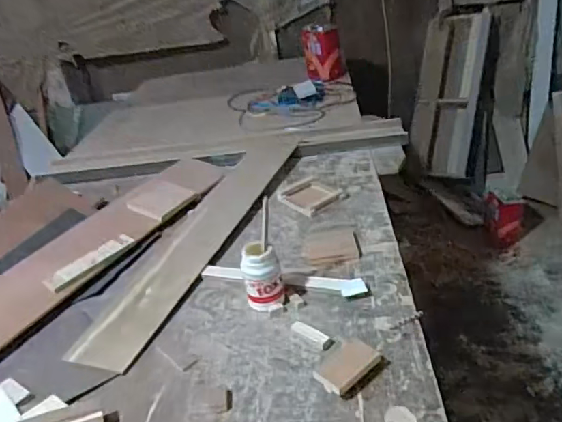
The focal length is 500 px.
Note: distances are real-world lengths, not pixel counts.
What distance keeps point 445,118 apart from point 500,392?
5.071 feet

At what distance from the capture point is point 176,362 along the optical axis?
0.94 metres

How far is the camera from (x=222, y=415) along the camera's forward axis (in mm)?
830

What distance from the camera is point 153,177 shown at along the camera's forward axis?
161.6 cm

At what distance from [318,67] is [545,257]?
4.428ft

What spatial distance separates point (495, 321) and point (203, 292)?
1.39 m

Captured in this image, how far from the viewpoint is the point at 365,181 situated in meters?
1.46

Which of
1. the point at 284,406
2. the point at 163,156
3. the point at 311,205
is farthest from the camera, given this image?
the point at 163,156

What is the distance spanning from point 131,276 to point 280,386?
1.642 feet

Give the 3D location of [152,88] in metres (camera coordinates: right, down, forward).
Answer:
(-0.615, -0.586, 2.408)

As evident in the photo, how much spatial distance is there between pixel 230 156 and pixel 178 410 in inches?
40.33

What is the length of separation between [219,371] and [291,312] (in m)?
0.19

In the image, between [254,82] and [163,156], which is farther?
[254,82]

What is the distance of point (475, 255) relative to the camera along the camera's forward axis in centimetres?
234.9

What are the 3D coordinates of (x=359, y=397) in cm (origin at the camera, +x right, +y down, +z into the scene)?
(12.8, 30.5, 82.3)

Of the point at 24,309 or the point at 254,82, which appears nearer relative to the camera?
the point at 24,309

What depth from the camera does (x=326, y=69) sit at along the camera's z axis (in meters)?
2.39

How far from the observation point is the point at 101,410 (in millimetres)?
838

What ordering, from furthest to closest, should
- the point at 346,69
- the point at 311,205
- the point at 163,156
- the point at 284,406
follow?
1. the point at 346,69
2. the point at 163,156
3. the point at 311,205
4. the point at 284,406

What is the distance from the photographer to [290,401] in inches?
33.08

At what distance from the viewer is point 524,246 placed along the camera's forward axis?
2.34 metres

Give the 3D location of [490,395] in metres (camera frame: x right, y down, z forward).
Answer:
(0.729, 0.641, 1.756)
